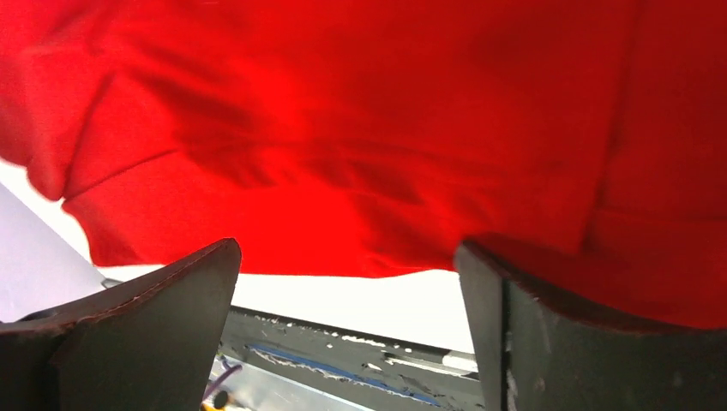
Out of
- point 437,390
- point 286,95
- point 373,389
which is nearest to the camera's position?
point 286,95

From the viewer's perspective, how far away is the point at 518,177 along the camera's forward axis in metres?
0.12

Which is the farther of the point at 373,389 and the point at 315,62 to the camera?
the point at 373,389

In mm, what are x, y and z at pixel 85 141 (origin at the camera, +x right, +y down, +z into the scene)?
(-208, -47, 275)

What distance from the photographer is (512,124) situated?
10.8cm

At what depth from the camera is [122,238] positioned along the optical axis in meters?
0.39

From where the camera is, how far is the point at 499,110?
0.353ft

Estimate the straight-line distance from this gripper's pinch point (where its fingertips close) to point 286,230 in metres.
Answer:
0.07

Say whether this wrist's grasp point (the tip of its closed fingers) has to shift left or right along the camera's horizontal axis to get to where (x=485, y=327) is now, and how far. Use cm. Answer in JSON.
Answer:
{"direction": "right", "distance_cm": 4.5}

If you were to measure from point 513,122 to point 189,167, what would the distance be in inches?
7.07

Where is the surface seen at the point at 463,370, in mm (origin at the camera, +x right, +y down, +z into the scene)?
(64, 103, 226)

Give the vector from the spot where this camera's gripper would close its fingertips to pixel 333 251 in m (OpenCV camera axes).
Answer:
(-0.008, 0.007, 0.045)

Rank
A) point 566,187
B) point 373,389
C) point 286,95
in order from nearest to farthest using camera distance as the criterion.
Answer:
1. point 566,187
2. point 286,95
3. point 373,389

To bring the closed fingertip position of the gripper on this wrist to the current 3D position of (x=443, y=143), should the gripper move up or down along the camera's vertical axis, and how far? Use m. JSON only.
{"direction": "up", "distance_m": 0.038}

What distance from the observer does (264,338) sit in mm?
397

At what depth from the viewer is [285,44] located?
0.13 meters

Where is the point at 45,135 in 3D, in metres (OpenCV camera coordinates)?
(-0.255, -0.055, 0.295)

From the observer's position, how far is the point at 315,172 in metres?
0.16

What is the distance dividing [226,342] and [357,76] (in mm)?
469

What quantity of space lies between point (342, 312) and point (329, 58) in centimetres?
18.2

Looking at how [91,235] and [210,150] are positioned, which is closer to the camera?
[210,150]

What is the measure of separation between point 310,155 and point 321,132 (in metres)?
0.01

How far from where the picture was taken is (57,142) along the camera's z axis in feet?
0.97

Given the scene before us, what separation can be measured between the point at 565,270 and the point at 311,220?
114 millimetres

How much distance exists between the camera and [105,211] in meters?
0.36

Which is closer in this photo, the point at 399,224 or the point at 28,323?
the point at 28,323

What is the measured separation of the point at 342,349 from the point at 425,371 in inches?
3.17
